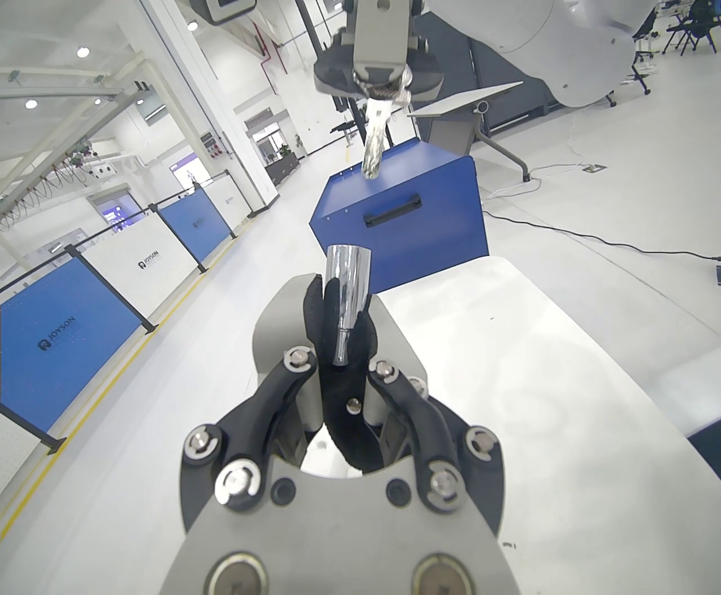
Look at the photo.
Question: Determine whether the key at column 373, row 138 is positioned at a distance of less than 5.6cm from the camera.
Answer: no

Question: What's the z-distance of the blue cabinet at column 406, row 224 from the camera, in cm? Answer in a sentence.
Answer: The blue cabinet at column 406, row 224 lies at roughly 66.7cm from the camera.

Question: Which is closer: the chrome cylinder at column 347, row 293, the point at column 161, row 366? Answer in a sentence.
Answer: Between the chrome cylinder at column 347, row 293 and the point at column 161, row 366, the one more in the foreground is the chrome cylinder at column 347, row 293.

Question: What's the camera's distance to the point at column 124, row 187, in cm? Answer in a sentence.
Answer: The point at column 124, row 187 lies at roughly 481.6cm from the camera.

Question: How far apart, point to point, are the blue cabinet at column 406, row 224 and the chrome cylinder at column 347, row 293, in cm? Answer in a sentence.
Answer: The chrome cylinder at column 347, row 293 lies at a distance from the blue cabinet at column 406, row 224 of about 60.9cm.

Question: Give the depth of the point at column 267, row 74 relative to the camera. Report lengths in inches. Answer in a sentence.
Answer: From the viewpoint of this photo, the point at column 267, row 74 is 227.2in away.

